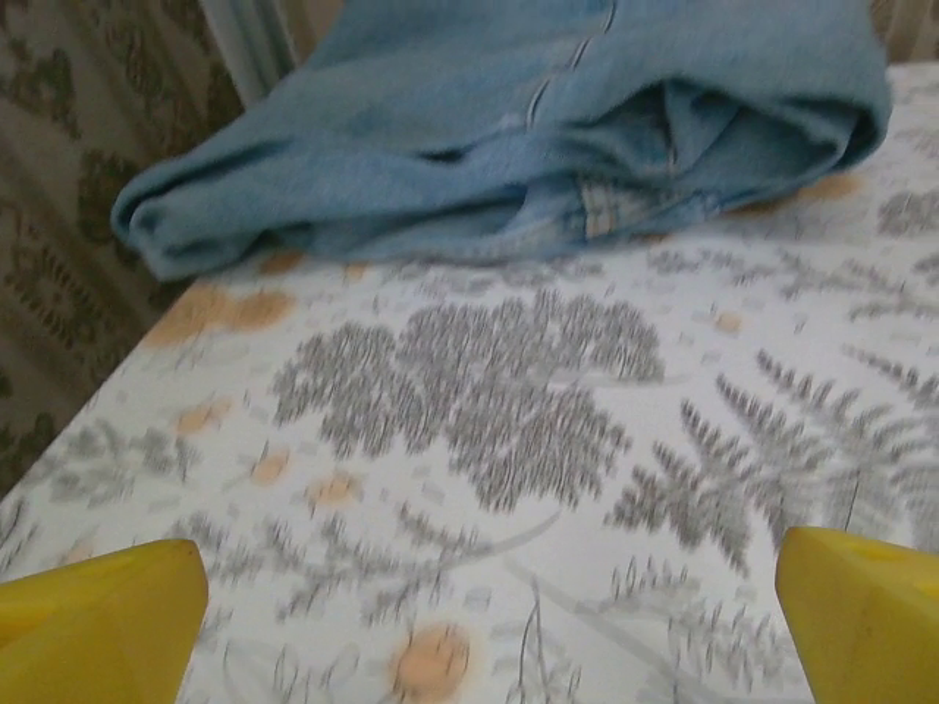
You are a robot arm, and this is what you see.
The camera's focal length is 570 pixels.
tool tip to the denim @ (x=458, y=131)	0.210 m
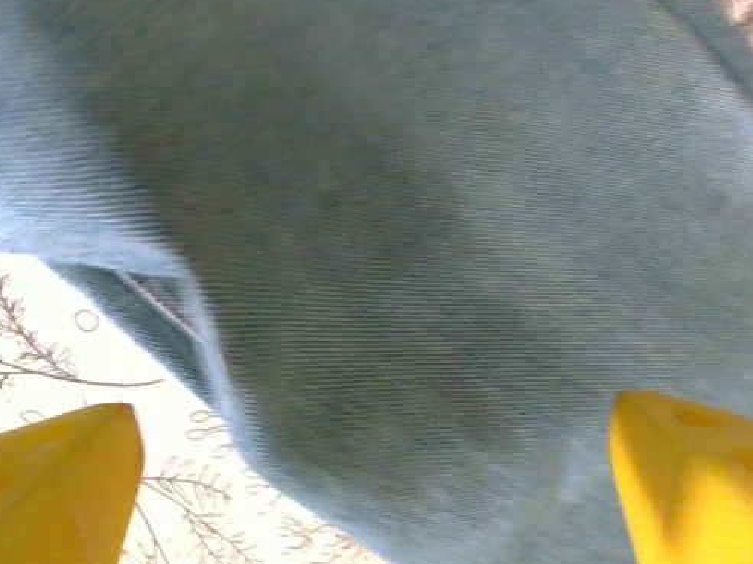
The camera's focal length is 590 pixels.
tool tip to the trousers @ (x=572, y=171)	0.109 m
